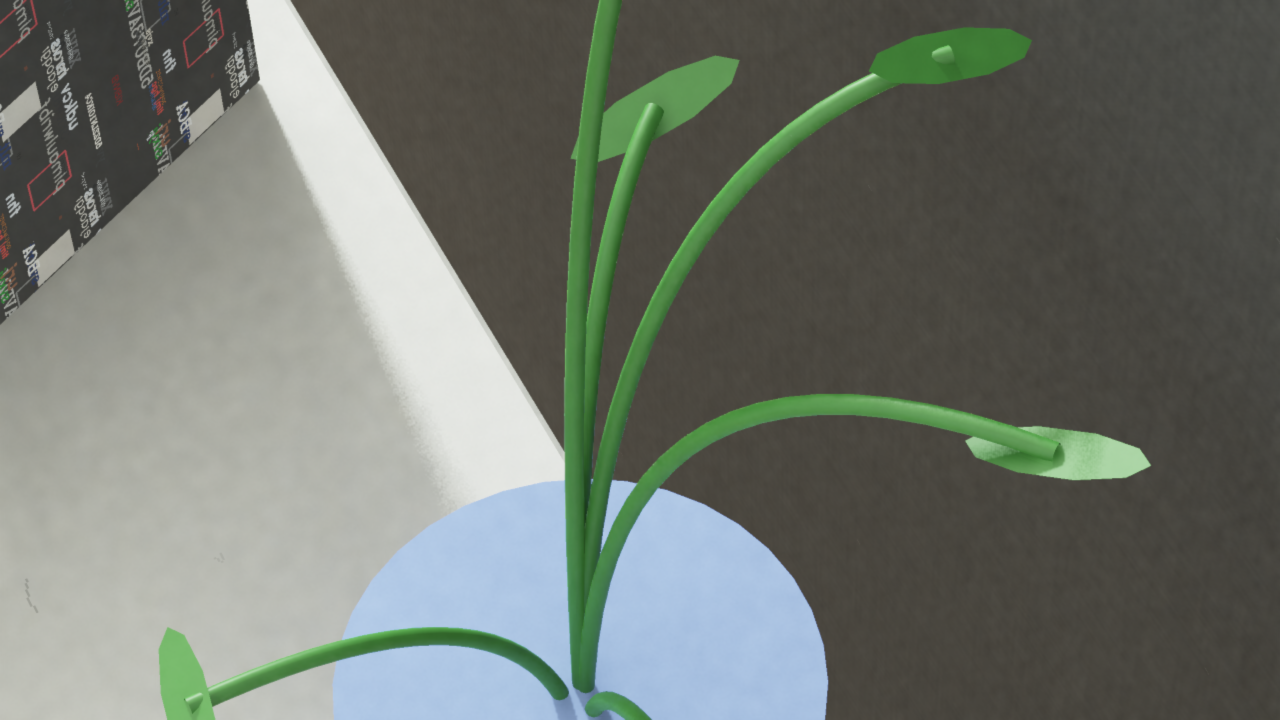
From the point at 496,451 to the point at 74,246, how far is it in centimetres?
13.3

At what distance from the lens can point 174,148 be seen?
1092 millimetres

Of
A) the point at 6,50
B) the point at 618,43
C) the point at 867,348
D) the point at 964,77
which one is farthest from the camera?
the point at 618,43

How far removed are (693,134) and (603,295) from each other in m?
0.566

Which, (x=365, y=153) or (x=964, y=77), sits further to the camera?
(x=365, y=153)

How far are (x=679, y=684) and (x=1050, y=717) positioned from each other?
39.3 centimetres

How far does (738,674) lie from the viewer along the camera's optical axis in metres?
0.879

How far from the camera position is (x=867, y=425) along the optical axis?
1.307 m

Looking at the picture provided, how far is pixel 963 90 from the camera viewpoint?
110.5 cm

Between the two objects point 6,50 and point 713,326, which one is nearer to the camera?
point 6,50

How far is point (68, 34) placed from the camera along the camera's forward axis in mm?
1020

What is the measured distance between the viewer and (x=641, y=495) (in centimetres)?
80.1

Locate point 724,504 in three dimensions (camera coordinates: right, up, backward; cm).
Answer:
(3.2, -5.5, -151.2)

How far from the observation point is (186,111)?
1087 millimetres

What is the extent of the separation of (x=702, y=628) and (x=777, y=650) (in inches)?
0.69

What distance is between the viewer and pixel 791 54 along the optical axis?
123.0cm

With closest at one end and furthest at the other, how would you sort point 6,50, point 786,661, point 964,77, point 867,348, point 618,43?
point 964,77, point 786,661, point 6,50, point 867,348, point 618,43

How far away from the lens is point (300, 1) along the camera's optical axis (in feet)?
6.102

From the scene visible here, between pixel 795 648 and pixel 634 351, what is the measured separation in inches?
4.81

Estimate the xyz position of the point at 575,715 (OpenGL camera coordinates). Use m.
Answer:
(-0.014, -0.078, -0.874)

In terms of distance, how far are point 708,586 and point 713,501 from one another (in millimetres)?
632

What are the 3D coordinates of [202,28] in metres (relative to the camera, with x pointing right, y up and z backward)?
(-0.118, 0.089, -1.073)

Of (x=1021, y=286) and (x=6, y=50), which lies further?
(x=1021, y=286)
